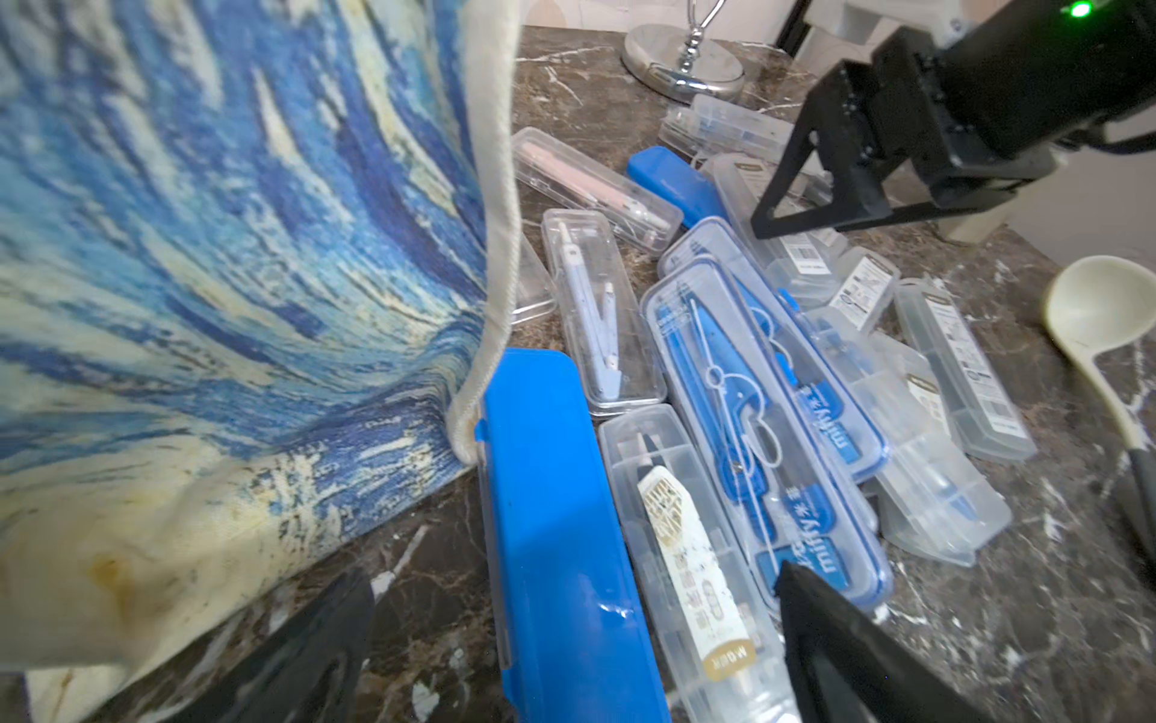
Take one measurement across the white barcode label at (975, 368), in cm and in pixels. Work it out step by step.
Actual span ≈ 10.6 cm
Edges: (935, 295), (1012, 435)
Apparent span = sqrt((1012 - 935)^2 + (435 - 295)^2) = 160 px
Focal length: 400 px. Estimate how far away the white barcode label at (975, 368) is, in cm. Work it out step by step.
Depth = focal length * actual span / apparent span = 400 * 10.6 / 160 = 26.5 cm
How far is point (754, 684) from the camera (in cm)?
14.4
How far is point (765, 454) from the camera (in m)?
0.17
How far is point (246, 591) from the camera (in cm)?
13.5
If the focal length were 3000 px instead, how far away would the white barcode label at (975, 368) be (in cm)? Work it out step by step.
Depth = focal length * actual span / apparent span = 3000 * 10.6 / 160 = 198.8 cm
